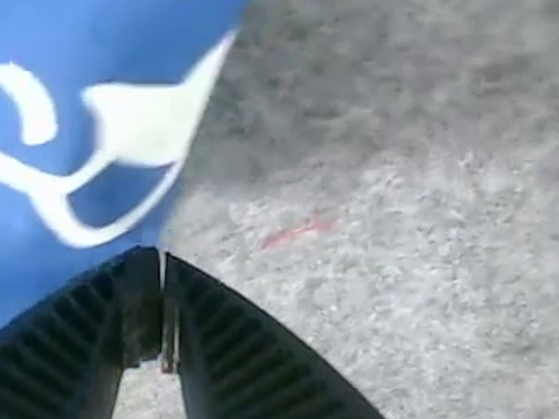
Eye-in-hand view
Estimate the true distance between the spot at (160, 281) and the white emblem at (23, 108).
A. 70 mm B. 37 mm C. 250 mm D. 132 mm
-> B
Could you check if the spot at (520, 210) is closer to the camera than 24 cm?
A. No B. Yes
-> B
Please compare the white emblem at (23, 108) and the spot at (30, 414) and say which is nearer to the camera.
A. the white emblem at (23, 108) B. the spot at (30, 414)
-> B
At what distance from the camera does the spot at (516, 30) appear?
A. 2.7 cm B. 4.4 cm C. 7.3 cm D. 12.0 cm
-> D
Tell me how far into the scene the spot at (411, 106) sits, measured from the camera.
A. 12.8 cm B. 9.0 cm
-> A
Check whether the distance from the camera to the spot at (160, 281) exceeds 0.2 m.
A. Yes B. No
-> B
